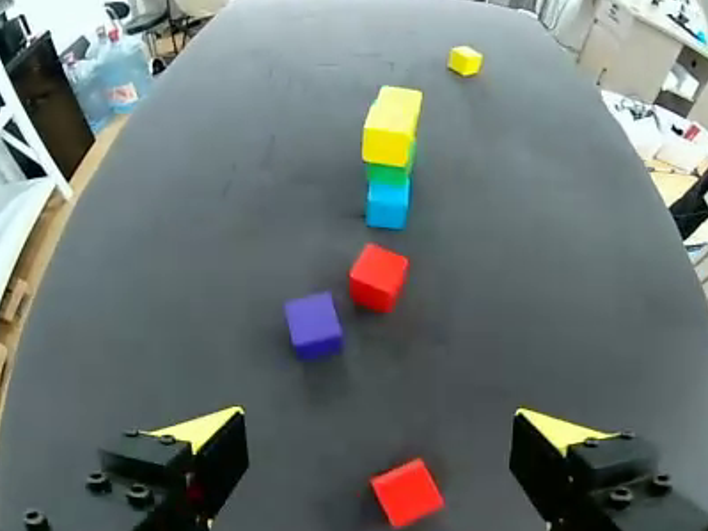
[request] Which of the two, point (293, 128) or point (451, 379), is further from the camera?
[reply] point (293, 128)
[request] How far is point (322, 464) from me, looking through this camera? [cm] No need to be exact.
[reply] approx. 20 centimetres
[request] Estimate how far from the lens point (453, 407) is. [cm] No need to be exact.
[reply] approx. 22 centimetres
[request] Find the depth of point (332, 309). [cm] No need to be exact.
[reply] approx. 23 centimetres
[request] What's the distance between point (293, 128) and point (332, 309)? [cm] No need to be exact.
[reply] approx. 23 centimetres
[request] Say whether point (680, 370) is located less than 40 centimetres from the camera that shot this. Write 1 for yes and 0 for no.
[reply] 1
